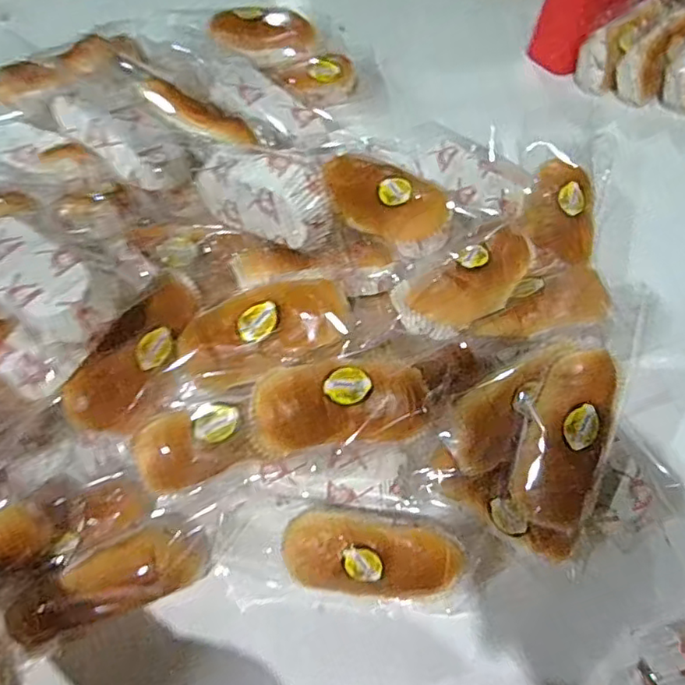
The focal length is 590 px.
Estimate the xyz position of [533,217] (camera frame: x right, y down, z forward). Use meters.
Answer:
(0.190, -0.123, 0.588)

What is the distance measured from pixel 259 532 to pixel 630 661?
337mm

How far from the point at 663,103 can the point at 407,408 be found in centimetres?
55.8

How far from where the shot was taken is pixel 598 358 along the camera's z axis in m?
0.457

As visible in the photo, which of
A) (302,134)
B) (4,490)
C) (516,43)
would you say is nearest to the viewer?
(4,490)

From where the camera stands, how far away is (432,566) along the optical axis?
45.9 centimetres

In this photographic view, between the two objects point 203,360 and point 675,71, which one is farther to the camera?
point 675,71

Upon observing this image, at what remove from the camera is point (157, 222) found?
57.5 cm

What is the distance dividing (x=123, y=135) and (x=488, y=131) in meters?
0.392

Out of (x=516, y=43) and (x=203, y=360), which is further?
(x=516, y=43)

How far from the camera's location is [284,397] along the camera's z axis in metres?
0.439

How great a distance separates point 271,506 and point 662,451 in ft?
1.218

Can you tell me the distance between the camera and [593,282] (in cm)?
52.7

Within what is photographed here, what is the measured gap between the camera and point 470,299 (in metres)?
0.482

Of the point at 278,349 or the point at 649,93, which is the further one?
the point at 649,93

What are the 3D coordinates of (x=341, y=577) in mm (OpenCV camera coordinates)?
(0, 189, 462)

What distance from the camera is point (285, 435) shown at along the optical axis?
1.405 feet

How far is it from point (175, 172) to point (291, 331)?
200 mm

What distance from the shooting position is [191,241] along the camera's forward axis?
55.6 cm

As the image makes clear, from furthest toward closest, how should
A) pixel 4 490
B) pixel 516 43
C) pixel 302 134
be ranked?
pixel 516 43, pixel 302 134, pixel 4 490

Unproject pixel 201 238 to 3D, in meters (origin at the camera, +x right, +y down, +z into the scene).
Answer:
(-0.127, -0.093, 0.556)

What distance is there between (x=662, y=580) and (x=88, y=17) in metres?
0.970

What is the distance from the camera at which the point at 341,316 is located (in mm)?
479
